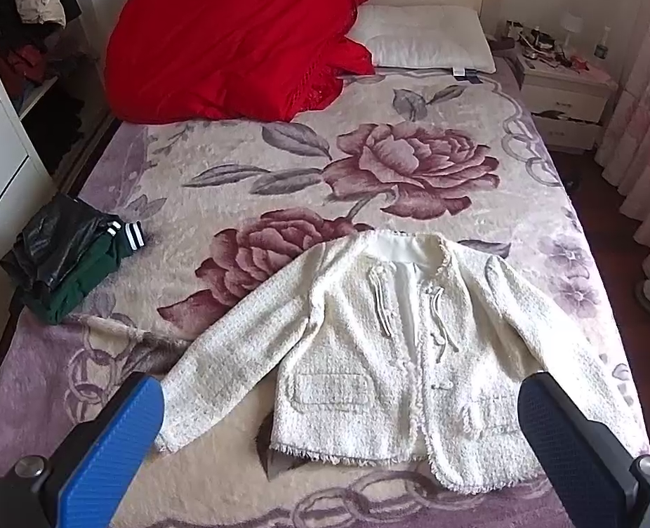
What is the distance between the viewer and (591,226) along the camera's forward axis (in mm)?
1553

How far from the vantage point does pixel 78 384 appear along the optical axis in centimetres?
75.6

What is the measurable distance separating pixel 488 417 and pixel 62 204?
3.437 feet

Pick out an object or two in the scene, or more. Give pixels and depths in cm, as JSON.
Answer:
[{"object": "white pillow", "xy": [425, 36], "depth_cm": 142.9}, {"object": "cream tweed jacket", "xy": [398, 353], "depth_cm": 77.2}, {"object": "red quilt", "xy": [231, 40], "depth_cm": 118.9}, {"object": "floral blanket", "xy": [391, 166], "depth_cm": 112.2}]

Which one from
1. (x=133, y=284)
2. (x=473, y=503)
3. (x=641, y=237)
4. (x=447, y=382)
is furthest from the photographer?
(x=641, y=237)

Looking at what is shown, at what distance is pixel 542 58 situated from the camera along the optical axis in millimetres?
1523

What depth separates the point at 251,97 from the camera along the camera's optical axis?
3.937 ft

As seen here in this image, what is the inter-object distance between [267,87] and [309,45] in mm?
217

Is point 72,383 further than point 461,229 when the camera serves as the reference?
No

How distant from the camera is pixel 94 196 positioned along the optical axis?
1.097 meters

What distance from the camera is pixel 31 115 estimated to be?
163.7 centimetres

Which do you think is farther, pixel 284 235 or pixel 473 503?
pixel 284 235

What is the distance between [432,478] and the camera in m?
0.634

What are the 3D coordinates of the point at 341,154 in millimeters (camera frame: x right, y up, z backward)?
(45, 301, -1160)

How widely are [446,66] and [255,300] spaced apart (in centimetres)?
113.1

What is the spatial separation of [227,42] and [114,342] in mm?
938

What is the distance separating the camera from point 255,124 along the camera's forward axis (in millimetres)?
1248

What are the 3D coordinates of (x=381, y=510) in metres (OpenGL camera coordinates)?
(0.088, -0.396, -0.608)
